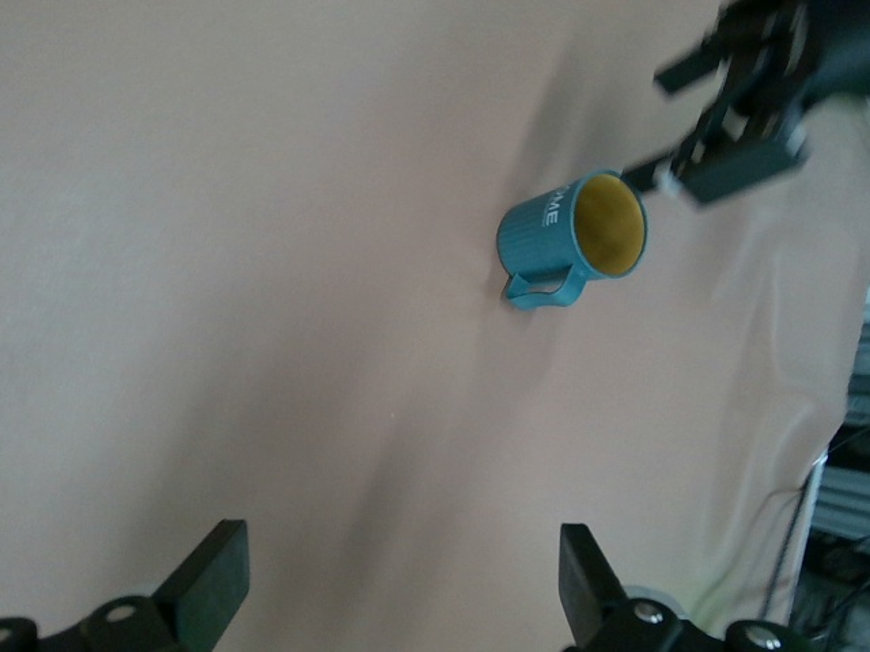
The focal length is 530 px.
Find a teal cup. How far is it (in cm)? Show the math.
Pixel: (560, 230)
Endpoints: (507, 270), (645, 212)
Apparent size = sqrt((645 - 507)^2 + (270 - 212)^2) = 150 px
Real size ≈ 11.7 cm
Depth = focal length * real size / apparent size = 530 * 11.7 / 150 = 41.3 cm
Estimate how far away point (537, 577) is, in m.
0.47
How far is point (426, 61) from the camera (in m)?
0.43
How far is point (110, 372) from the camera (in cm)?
31.3
